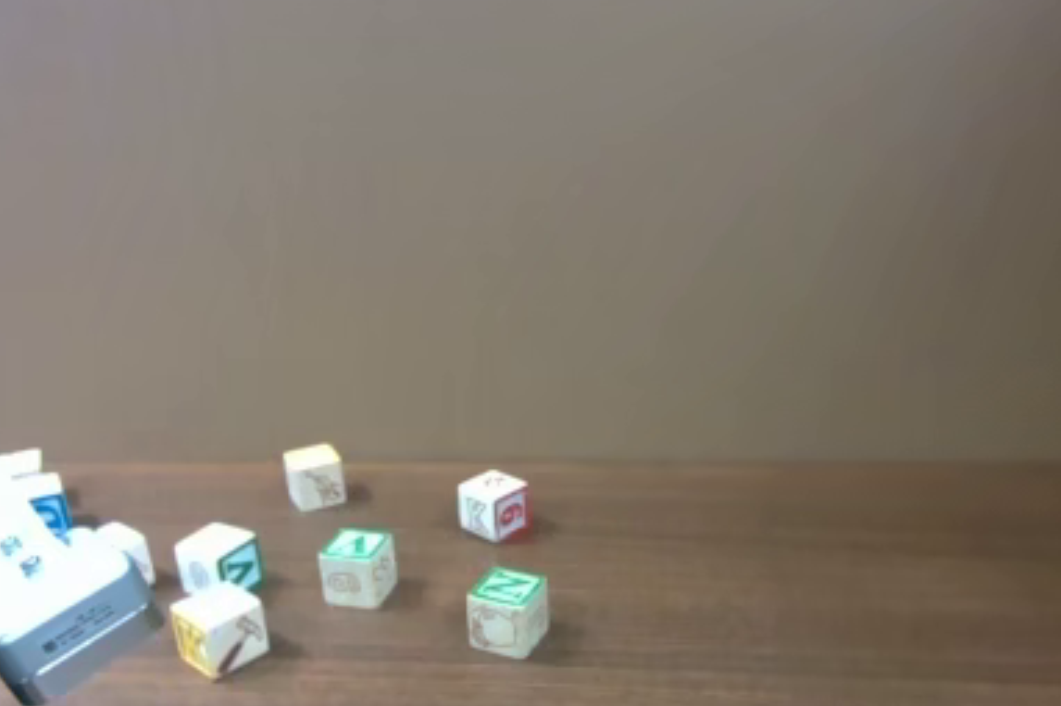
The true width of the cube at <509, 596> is 0.04 m.
